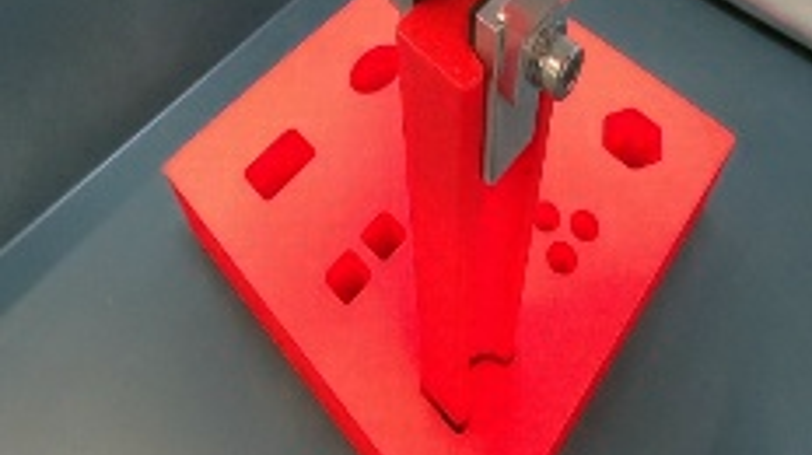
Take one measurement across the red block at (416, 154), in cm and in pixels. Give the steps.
Real size ~ 22.5 cm
Opposite edges: (313, 37), (604, 369)
Size in the image = sqrt((604 - 313)**2 + (369 - 37)**2) = 441 px
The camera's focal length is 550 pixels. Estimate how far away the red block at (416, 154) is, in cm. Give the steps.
Distance from the camera = focal length * real size / size in the image = 550 * 22.5 / 441 = 28.1 cm
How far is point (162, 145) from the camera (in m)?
0.370
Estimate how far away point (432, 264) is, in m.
0.170
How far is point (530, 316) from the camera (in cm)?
25.5
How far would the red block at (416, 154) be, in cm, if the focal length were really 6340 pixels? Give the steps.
Distance from the camera = focal length * real size / size in the image = 6340 * 22.5 / 441 = 323.5 cm
